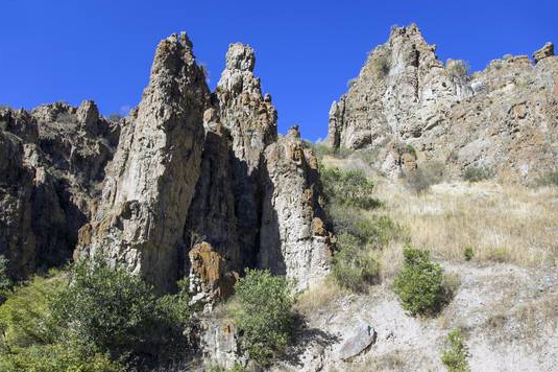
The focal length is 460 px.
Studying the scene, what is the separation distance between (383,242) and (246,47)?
12.3 metres

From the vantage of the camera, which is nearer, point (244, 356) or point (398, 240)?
point (244, 356)

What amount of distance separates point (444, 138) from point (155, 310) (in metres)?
26.8

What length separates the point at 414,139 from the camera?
3547 centimetres

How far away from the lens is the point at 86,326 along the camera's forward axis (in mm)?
10648

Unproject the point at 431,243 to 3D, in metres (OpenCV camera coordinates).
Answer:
(5.07, 1.93, 15.47)

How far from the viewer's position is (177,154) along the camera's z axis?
14.1 metres

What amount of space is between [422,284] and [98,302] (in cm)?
810

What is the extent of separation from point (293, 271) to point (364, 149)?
23.9 meters

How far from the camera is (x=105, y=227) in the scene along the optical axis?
1243 centimetres

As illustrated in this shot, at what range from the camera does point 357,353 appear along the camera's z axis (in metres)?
11.4

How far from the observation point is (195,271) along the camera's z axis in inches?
507

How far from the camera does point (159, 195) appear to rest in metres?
13.3

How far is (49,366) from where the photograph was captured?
807 centimetres

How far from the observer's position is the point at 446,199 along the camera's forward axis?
2270 centimetres

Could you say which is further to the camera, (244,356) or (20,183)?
(20,183)

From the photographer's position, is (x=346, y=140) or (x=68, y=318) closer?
(x=68, y=318)

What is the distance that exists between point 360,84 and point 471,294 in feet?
109

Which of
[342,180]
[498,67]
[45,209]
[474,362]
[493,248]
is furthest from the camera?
[498,67]

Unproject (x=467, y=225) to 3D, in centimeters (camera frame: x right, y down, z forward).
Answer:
(684, 142, 1686)

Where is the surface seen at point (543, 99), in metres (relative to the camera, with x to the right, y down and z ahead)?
(14.87, -4.83, 26.13)

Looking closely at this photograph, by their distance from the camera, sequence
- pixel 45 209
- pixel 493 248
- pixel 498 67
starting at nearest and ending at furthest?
pixel 493 248, pixel 45 209, pixel 498 67

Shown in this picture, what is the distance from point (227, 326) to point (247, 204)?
5725mm
